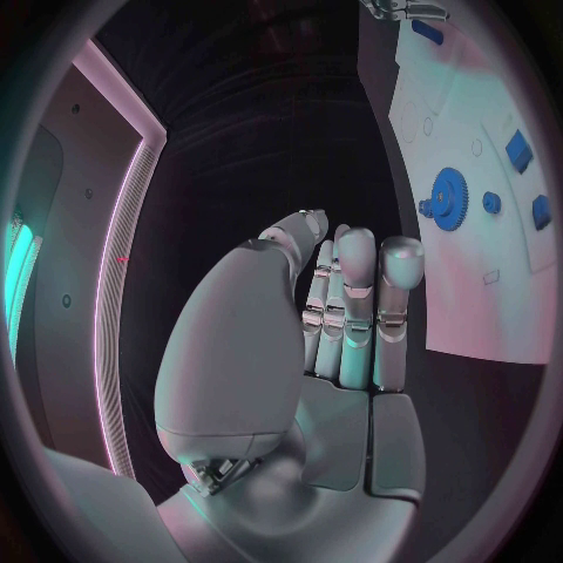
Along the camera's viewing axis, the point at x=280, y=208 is 71 cm out.
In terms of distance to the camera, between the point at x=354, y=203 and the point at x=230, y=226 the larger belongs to the point at x=230, y=226.
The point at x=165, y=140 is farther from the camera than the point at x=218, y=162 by 26 cm.
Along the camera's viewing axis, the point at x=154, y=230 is 96 cm out.
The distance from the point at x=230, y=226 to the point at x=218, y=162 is 41 cm.
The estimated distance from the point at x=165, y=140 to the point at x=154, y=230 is 89 cm.
